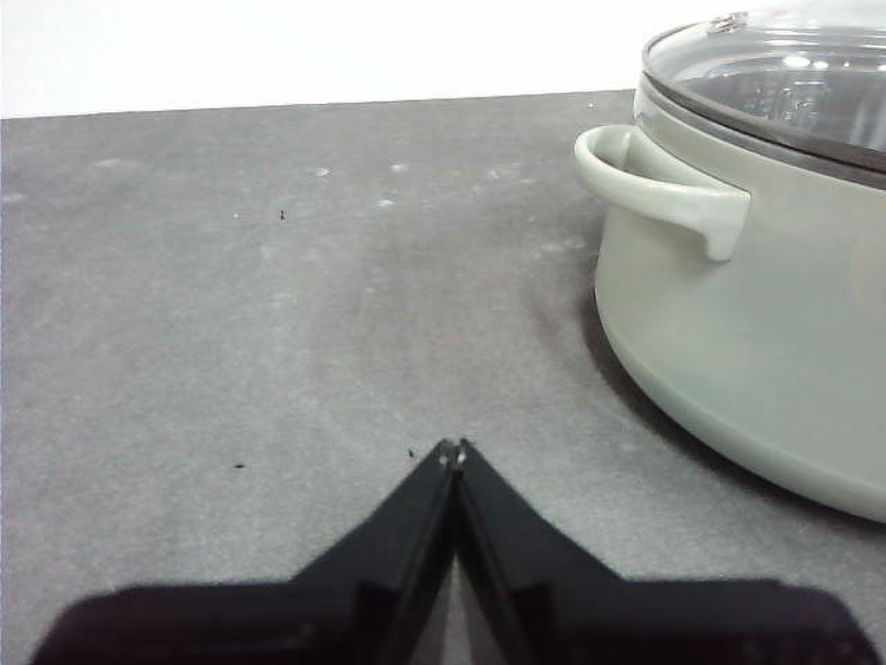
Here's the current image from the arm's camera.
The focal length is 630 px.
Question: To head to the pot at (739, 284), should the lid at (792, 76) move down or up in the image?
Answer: down

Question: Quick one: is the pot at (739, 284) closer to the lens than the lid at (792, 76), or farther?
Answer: closer

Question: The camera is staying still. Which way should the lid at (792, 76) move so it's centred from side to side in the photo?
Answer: left

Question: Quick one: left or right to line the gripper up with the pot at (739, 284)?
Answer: right

